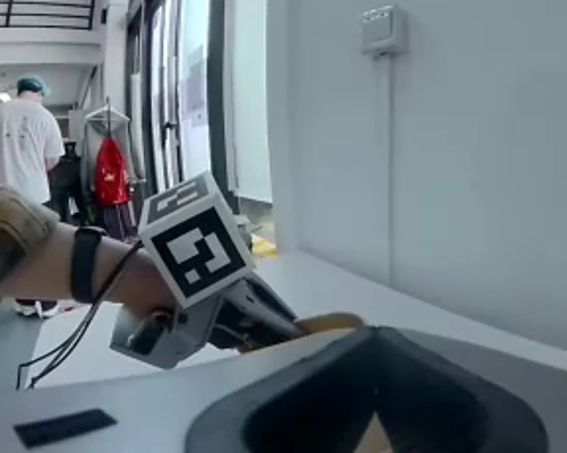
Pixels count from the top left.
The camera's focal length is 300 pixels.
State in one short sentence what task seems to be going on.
Someone seems to be using a hand-held gripper to handle a yellowish-brown object on a white table.
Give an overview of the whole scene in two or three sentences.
An arm with a black wristband reaches over a white table, with a gripper device carrying a cube printed with black-and-white markers. Behind it, a person in a white T-shirt and a teal cap stands facing away near hanging clothes, one of them bright red. A plain pale wall with a small box mounted on it fills the right side.
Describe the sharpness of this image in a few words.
Somewhat soft and low-resolution.
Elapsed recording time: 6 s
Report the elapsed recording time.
6 seconds
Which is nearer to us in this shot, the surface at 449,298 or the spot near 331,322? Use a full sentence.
Of the surface at 449,298 and the spot near 331,322, the shallower in depth is the spot near 331,322.
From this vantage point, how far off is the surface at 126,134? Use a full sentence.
The surface at 126,134 has a depth from the camera of 9.6 ft.
